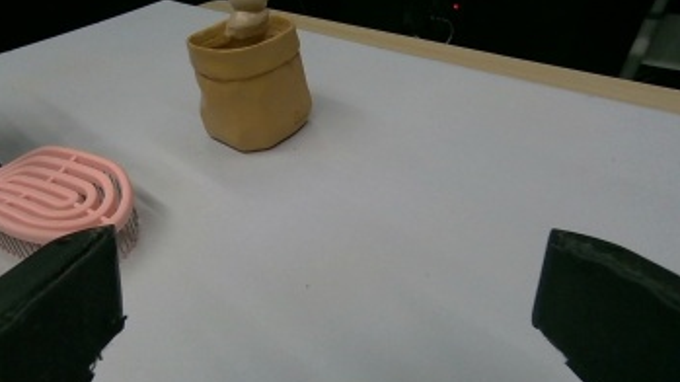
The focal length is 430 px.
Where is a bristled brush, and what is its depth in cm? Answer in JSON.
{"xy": [59, 191], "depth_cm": 24.4}
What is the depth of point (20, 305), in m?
0.060
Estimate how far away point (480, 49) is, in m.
1.447
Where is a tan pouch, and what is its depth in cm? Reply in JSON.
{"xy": [258, 102], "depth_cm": 28.7}
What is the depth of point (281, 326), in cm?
20.0
